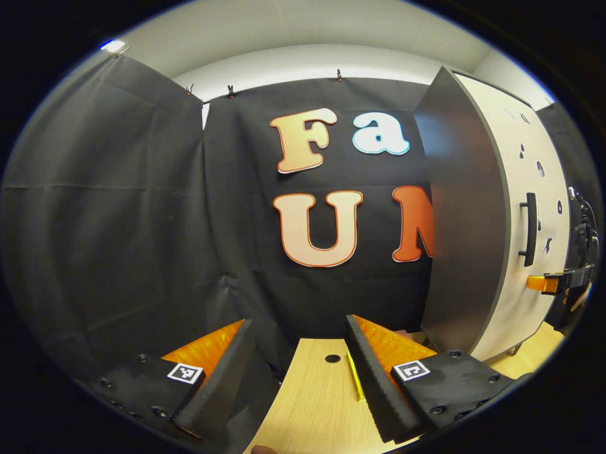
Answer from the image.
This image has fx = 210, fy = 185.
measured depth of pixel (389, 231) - 68.9 cm
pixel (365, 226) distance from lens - 71.3 cm
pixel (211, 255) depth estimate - 78.9 cm
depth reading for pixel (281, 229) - 80.3 cm
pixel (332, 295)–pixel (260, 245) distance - 38.3 cm
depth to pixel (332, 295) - 75.7 cm
